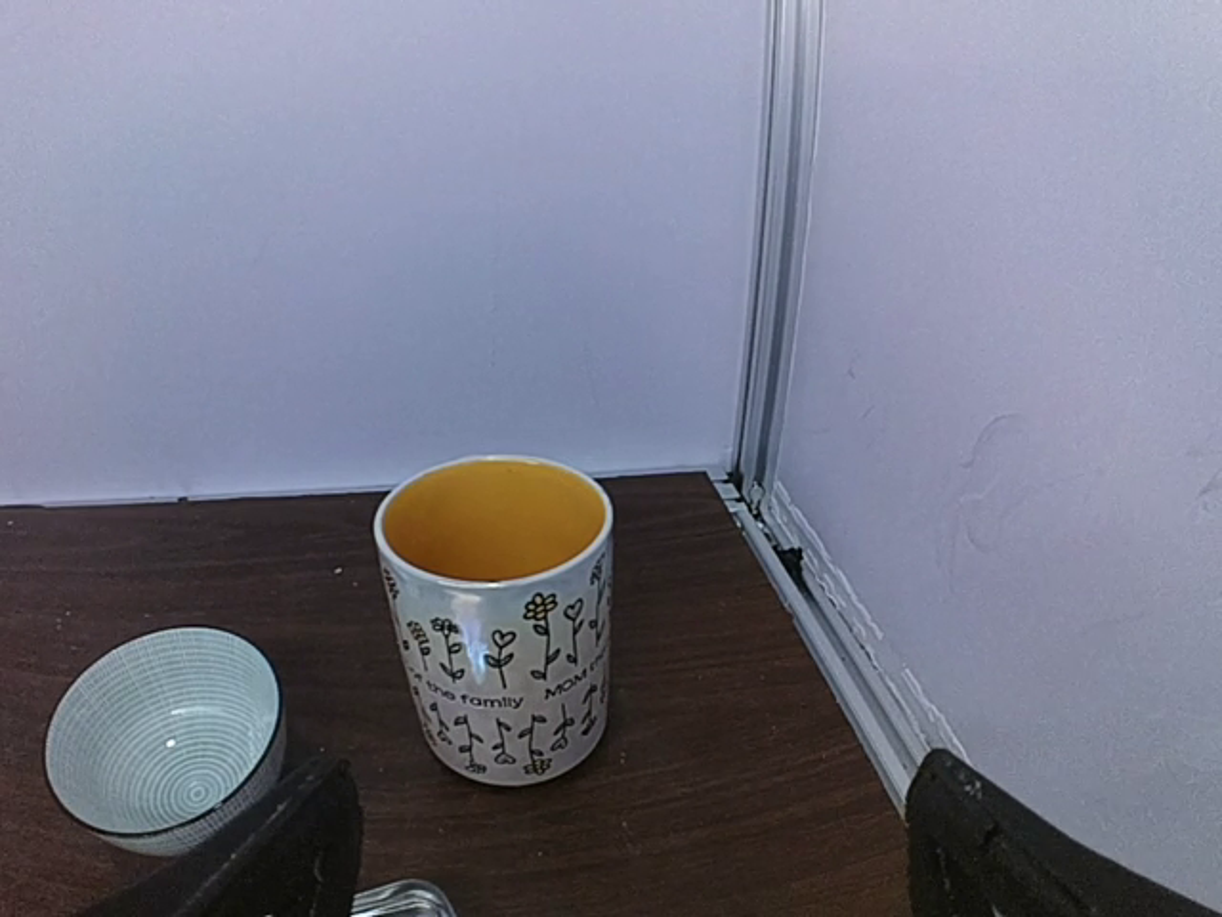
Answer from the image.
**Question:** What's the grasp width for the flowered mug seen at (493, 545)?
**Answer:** 0.078 metres

